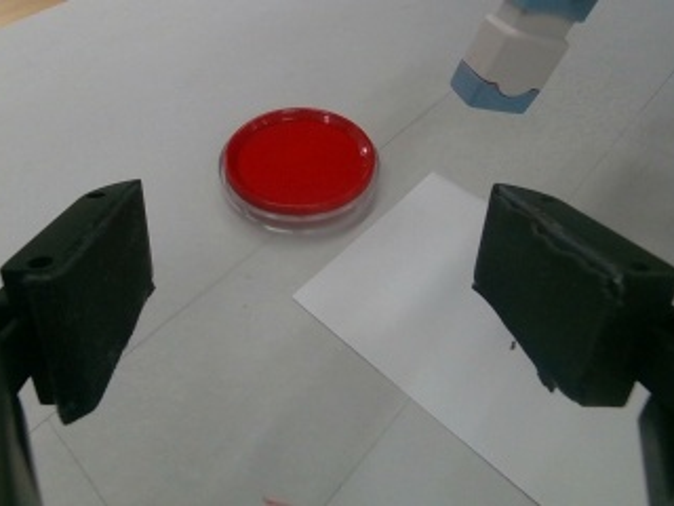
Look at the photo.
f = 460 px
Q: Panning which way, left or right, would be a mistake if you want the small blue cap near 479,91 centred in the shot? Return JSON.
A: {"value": "left"}
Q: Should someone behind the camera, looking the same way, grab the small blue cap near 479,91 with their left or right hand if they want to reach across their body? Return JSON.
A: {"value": "left"}
